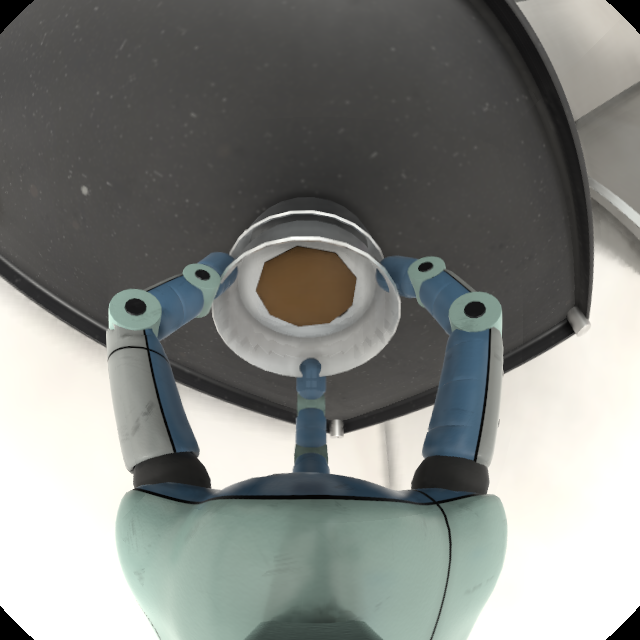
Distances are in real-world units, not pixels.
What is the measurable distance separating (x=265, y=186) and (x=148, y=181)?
80mm

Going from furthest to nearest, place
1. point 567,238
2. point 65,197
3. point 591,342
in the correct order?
point 591,342 → point 567,238 → point 65,197

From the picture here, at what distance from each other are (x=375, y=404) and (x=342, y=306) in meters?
0.283

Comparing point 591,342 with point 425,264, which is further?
point 591,342

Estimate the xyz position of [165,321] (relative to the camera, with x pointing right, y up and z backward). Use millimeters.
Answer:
(-50, 0, -73)

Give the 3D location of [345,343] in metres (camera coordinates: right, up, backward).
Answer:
(0.015, -0.014, -0.156)

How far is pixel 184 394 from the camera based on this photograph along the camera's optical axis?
32.5 cm

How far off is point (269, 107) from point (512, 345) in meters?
0.347

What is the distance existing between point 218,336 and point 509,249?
0.278 m

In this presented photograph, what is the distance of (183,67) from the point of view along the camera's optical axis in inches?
2.94

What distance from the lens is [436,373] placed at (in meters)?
0.309

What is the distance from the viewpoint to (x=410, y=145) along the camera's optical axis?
115 millimetres

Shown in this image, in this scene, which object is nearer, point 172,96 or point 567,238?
point 172,96

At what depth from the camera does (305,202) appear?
12.0 centimetres

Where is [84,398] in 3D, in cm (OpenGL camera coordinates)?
(-29.0, -9.7, -21.4)

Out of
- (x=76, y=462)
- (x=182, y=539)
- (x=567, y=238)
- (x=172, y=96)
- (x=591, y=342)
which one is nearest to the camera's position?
(x=182, y=539)

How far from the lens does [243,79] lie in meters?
0.086

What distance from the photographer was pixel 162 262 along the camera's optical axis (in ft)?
0.579

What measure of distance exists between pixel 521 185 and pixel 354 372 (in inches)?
10.07

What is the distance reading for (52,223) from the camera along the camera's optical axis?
130 millimetres

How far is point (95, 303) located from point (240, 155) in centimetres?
23.5

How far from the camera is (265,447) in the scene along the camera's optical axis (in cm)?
37.5

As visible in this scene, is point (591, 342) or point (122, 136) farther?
point (591, 342)
